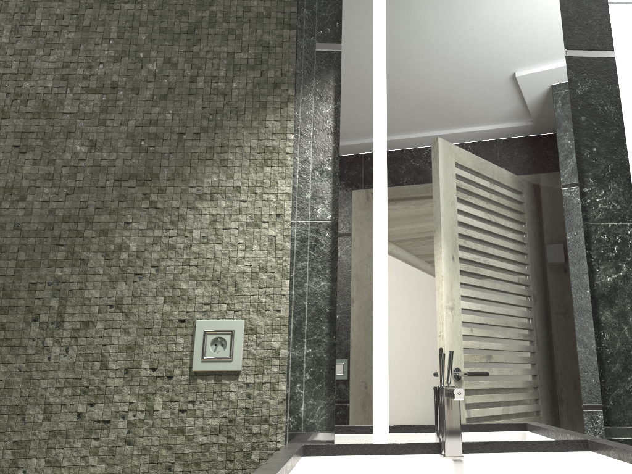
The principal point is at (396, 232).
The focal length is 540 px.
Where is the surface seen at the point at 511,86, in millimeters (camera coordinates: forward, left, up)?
(1599, -342, 434)

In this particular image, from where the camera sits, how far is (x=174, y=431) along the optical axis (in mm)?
1336

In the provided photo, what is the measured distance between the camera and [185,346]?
4.56 ft

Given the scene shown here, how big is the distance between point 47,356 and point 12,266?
10.4 inches

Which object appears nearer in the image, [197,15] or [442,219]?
[442,219]

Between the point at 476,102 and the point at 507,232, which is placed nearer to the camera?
the point at 507,232

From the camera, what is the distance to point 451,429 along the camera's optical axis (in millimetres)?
1253

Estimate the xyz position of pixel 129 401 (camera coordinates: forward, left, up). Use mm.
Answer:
(1348, 668, -421)

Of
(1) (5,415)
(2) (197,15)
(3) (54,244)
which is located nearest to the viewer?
(1) (5,415)

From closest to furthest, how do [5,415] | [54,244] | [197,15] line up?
[5,415] < [54,244] < [197,15]

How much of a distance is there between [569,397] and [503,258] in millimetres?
390

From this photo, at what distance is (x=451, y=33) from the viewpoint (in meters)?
1.63

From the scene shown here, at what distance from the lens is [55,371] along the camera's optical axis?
53.5 inches

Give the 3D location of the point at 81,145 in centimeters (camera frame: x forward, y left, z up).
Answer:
(152, 89, 25)

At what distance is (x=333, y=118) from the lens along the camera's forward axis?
159 cm

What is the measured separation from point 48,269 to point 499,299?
47.0 inches

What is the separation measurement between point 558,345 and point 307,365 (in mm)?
655

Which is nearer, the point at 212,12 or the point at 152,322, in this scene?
the point at 152,322

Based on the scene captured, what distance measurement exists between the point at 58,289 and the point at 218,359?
0.46 m

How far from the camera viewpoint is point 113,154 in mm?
1516

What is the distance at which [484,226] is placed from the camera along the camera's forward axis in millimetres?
1480

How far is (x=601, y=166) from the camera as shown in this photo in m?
1.60

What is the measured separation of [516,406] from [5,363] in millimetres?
1289
